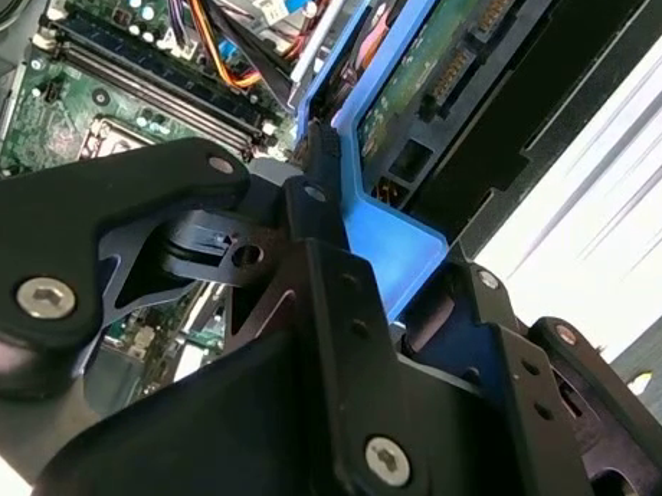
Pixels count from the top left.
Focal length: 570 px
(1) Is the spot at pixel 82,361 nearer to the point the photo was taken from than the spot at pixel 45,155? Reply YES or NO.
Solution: YES
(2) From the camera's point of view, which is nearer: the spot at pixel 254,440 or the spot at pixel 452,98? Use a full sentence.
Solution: Of the spot at pixel 254,440 and the spot at pixel 452,98, nearest the camera position is the spot at pixel 254,440.
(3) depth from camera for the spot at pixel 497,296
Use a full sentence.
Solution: The distance between the lens and the spot at pixel 497,296 is 120 millimetres.
